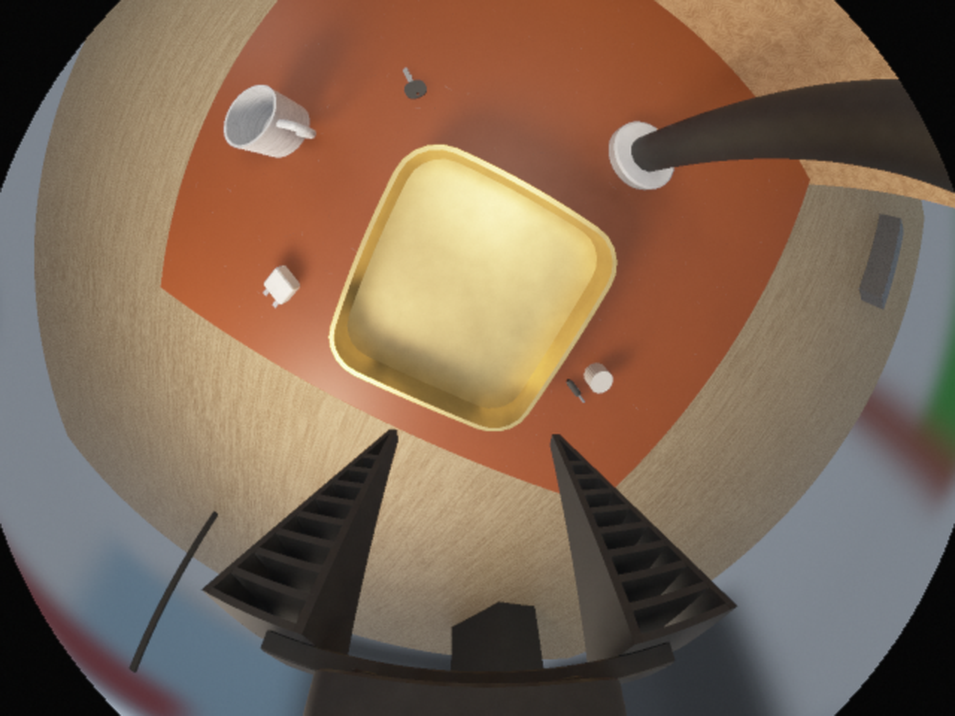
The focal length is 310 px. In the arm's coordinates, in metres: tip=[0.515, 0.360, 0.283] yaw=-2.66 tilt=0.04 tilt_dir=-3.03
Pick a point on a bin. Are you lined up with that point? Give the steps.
Bin: at (469, 290)
Going straight down, the gripper lands at: (471, 294)
Offset right in the picture ≈ -0.002 m
Offset up in the picture ≈ 0.005 m
Picture right, in the arm's axes = (cos(yaw), sin(yaw)) = (cos(-2.66), sin(-2.66)) = (-0.886, -0.463)
Picture up, in the arm's axes = (-sin(yaw), cos(yaw)) = (0.463, -0.886)
Move = offset right · picture right + offset up · picture up = -0.002 · (-0.886, -0.463) + 0.005 · (0.463, -0.886) = (0.004, -0.004) m
Target = tip + move = (0.515, 0.360) + (0.004, -0.004) = (0.519, 0.356) m
Distance to move = √(0.004² + (-0.004)²) = 0.006 m
Lined up (within 0.02 m)? 0.006 < 0.02, so yes
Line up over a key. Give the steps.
Key: at (414, 87)
Going straight down, the gripper lands at: (471, 294)
Offset right in the picture ≈ -0.075 m
Offset up in the picture ≈ 0.263 m
Picture right, in the arm's axes = (cos(yaw), sin(yaw)) = (cos(-2.66), sin(-2.66)) = (-0.886, -0.463)
Picture up, in the arm's axes = (-sin(yaw), cos(yaw)) = (0.463, -0.886)
Move = offset right · picture right + offset up · picture up = -0.075 · (-0.886, -0.463) + 0.263 · (0.463, -0.886) = (0.188, -0.198) m
Target = tip + move = (0.515, 0.360) + (0.188, -0.198) = (0.703, 0.162) m
Distance to move = √(0.188² + (-0.198)²) = 0.273 m
Lined up already (within 0.02 m)? 0.273 ≥ 0.02, so no
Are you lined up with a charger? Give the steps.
Charger: at (281, 285)
Going straight down, the gripper lands at: (471, 294)
Offset right in the picture ≈ -0.243 m
Offset up in the picture ≈ 0.021 m
Picture right, in the arm's axes = (cos(yaw), sin(yaw)) = (cos(-2.66), sin(-2.66)) = (-0.886, -0.463)
Picture up, in the arm's axes = (-sin(yaw), cos(yaw)) = (0.463, -0.886)
Move = offset right · picture right + offset up · picture up = -0.243 · (-0.886, -0.463) + 0.021 · (0.463, -0.886) = (0.225, 0.094) m
Target = tip + move = (0.515, 0.360) + (0.225, 0.094) = (0.740, 0.454) m
Distance to move = √(0.225² + 0.094²) = 0.244 m
Lined up (within 0.02 m)? 0.244 ≥ 0.02, so no
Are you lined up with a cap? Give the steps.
Cap: at (597, 378)
Going straight down, the gripper lands at: (471, 294)
Offset right in the picture ≈ 0.170 m
Offset up in the picture ≈ -0.099 m
Picture right, in the arm's axes = (cos(yaw), sin(yaw)) = (cos(-2.66), sin(-2.66)) = (-0.886, -0.463)
Picture up, in the arm's axes = (-sin(yaw), cos(yaw)) = (0.463, -0.886)
Move = offset right · picture right + offset up · picture up = 0.170 · (-0.886, -0.463) + (-0.099) · (0.463, -0.886) = (-0.196, 0.009) m
Target = tip + move = (0.515, 0.360) + (-0.196, 0.009) = (0.319, 0.369) m
Distance to move = √((-0.196)² + 0.009²) = 0.196 m
Lined up (within 0.02 m)? 0.196 ≥ 0.02, so no
